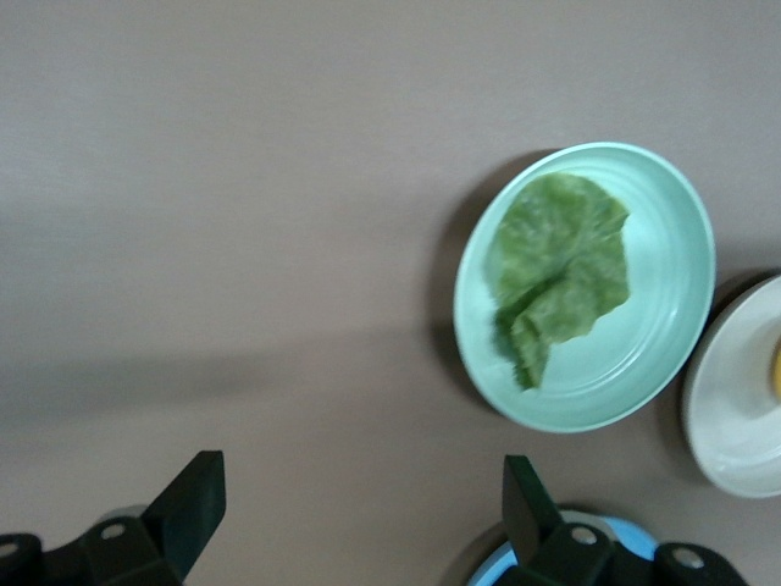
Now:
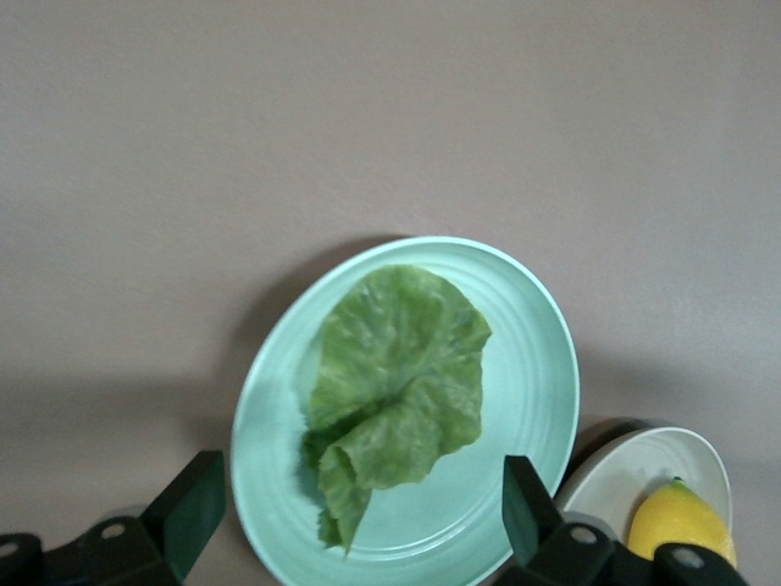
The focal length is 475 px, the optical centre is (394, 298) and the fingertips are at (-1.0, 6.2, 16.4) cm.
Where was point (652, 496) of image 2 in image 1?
out of view
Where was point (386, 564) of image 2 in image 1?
[568, 399]
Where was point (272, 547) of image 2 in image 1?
[493, 392]
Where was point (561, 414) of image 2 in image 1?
[699, 272]
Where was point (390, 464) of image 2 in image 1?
[562, 324]
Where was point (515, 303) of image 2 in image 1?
[647, 186]
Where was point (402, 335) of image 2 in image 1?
[556, 228]
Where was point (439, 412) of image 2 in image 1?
[594, 282]
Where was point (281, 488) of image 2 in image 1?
[487, 352]
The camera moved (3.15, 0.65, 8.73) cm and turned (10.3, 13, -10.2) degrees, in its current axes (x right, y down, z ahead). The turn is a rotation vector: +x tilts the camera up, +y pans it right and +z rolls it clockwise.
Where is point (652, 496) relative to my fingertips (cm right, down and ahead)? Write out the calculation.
Match in image 1: out of view, so can't triangulate
Depth by eye ≈ 33.3 cm
Right of the camera ≈ 18.3 cm
Down from the camera ≈ 14.1 cm
Offset = (right, down, depth) - fingertips = (18.3, 14.1, 33.3) - (-1.0, 6.2, 16.4) = (19.3, 7.9, 16.9) cm
Between the fingers? no
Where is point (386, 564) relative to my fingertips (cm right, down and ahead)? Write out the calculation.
Match in image 1: (568, 399)
Lens distortion: small
Without the rotation = (568, 399) rotated by (-10.3, -13, 10.2) degrees = (432, 506)
Shift in y = 506 - 564 = -58 px
Pixels from centre = 506 - 298 = 208 px
Depth = (focal length · move down - pixels from centre · move ahead) / shift = (475 · 0.65 - 208 · 8.73) / (-58) = (308.75 - 1815.84) / (-58) = -1507.09 / (-58) = 26.0 cm
Right of the camera = (x - centre x) · depth / focal length = (386 - 394) · 26.0 / 475 = -0.4 cm
Down from the camera = (y - centre y) · depth / focal length = (564 - 298) · 26.0 / 475 = 14.6 cm
Offset = (right, down, depth) - fingertips = (-0.4, 14.6, 26.0) - (-1.0, 6.2, 16.4) = (0.6, 8.4, 9.6) cm
Between the fingers? no
